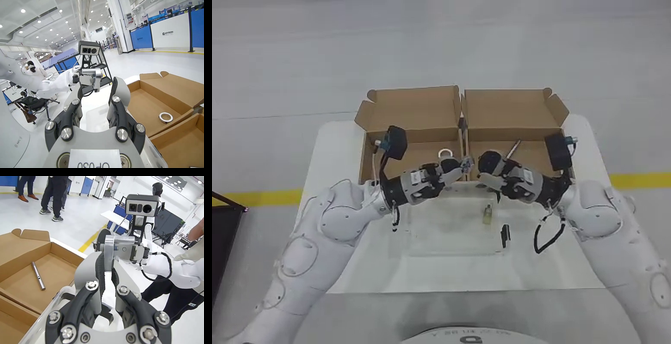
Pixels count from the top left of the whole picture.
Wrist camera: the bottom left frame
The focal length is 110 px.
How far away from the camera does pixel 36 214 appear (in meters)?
2.26

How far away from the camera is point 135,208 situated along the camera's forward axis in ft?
0.75

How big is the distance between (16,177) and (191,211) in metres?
7.51

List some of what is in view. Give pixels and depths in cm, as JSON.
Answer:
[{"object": "steel rod", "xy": [38, 276], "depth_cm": 42.6}]

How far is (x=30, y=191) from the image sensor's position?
2.69 metres

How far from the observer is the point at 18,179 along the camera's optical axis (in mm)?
2583

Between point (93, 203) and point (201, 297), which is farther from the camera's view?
point (93, 203)

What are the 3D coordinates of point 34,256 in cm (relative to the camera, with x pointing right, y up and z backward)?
(-29.4, 1.6, -48.1)

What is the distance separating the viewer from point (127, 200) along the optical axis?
0.738ft

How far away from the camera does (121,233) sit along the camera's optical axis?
10.337ft

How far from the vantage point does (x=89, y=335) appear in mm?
61

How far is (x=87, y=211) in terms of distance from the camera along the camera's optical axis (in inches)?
158.50

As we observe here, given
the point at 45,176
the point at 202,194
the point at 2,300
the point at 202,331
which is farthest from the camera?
the point at 202,194

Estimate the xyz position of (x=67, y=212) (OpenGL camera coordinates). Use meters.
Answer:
(-0.975, 1.338, -3.086)

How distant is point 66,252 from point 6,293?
12.35 inches

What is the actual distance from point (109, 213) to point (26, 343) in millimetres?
2435

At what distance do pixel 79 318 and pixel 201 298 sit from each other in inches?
36.04

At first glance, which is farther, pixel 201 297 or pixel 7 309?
pixel 201 297
